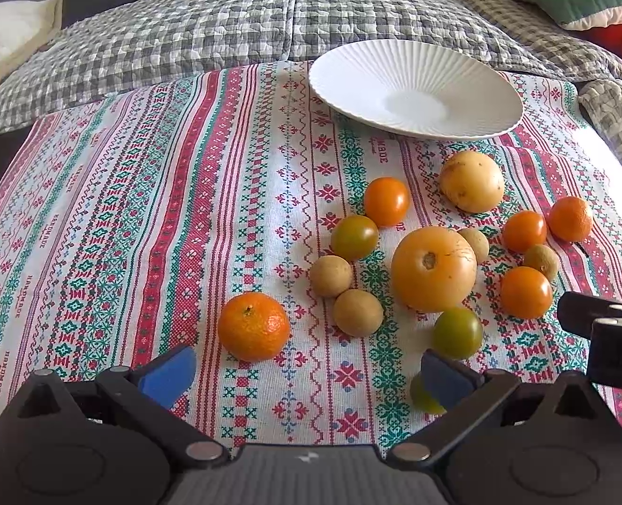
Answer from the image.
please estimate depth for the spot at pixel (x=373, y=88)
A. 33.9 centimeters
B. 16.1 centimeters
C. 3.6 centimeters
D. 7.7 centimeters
A
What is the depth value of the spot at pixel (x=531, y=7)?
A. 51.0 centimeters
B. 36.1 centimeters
A
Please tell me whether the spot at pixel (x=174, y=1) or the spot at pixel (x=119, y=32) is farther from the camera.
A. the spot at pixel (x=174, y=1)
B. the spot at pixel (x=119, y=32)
A
